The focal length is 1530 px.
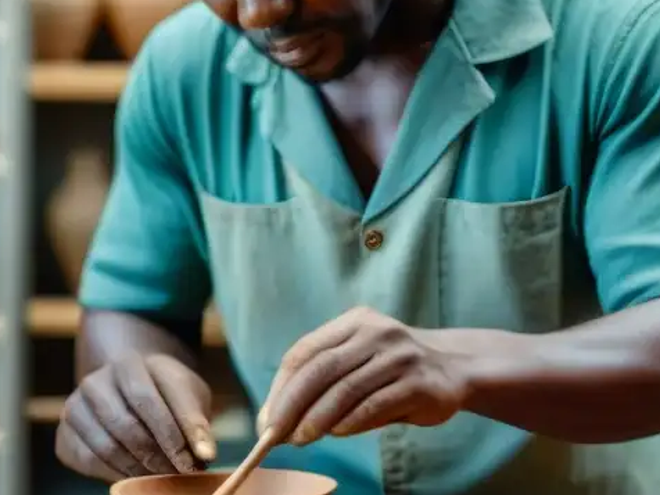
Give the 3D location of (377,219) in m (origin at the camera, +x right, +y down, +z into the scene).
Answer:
(0.06, -0.04, 2.03)

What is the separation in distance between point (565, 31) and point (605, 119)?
0.43 feet

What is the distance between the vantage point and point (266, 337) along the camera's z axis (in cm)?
215

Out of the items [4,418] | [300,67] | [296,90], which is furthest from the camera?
[4,418]

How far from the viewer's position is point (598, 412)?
1791 millimetres

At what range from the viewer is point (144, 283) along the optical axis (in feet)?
7.34

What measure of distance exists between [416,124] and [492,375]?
419 mm

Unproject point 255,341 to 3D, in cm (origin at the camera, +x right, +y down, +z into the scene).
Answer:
(-10, 13, 216)

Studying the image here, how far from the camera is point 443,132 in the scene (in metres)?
1.99

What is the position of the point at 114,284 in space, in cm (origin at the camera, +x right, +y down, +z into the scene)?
(-31, 5, 224)

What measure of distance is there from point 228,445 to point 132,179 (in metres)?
2.22

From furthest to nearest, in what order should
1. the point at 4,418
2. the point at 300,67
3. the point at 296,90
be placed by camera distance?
the point at 4,418, the point at 296,90, the point at 300,67

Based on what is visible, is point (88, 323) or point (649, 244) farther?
point (88, 323)

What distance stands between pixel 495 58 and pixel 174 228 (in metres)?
0.56

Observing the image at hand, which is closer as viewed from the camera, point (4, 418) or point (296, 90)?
point (296, 90)

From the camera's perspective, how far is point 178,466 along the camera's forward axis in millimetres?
1867

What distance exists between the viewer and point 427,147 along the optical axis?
200 centimetres

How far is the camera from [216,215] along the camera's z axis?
7.09 ft

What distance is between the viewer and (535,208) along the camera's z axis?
6.55 ft

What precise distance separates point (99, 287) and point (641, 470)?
2.69 feet

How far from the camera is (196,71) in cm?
218

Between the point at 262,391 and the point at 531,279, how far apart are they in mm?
434
